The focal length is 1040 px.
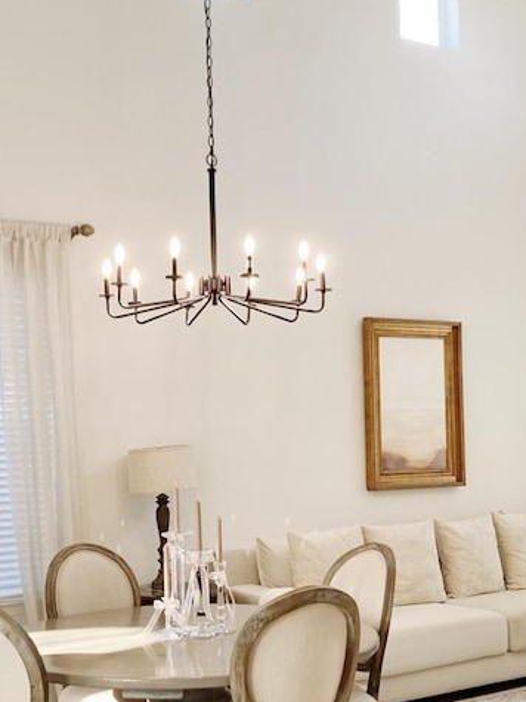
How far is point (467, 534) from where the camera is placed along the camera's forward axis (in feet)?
20.8

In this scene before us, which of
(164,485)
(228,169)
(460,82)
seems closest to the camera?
(164,485)

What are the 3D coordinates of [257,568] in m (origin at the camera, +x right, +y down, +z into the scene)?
(-0.03, 1.19, 5.63)

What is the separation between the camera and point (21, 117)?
537 cm

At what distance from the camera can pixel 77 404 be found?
5.35 metres

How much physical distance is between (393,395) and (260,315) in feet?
3.60

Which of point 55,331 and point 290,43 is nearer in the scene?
point 55,331

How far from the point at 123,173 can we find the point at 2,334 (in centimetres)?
118

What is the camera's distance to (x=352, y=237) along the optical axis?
257 inches

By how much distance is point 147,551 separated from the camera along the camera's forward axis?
18.1ft

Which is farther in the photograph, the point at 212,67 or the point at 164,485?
the point at 212,67

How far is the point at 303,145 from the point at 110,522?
256 centimetres

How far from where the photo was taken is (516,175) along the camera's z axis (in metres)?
7.46

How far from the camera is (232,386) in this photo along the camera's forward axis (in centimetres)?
591

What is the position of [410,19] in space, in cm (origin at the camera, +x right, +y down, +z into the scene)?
(99, -223, 723)

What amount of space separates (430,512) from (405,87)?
2754 millimetres

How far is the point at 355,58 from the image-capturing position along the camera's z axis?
6.68m

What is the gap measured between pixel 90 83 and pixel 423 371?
2.75 meters

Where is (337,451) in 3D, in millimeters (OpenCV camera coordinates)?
(451, 611, 6293)

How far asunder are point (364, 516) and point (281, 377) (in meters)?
1.04

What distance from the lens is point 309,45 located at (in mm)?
6473

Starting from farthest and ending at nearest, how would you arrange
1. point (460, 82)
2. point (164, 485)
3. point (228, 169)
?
point (460, 82)
point (228, 169)
point (164, 485)

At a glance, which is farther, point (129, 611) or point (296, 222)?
point (296, 222)
